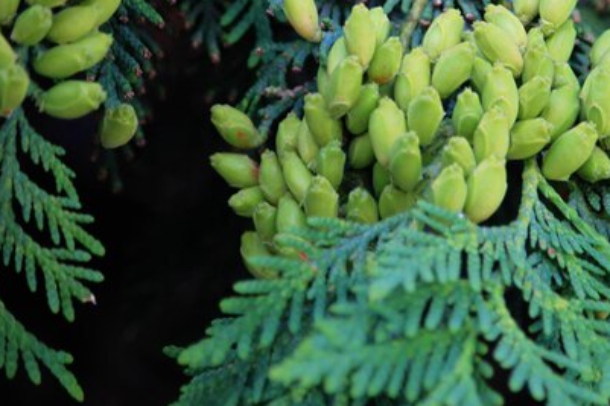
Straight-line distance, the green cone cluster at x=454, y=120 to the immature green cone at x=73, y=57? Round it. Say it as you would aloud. Five centimetres.
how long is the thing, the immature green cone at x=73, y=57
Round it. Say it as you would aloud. One centimetre.
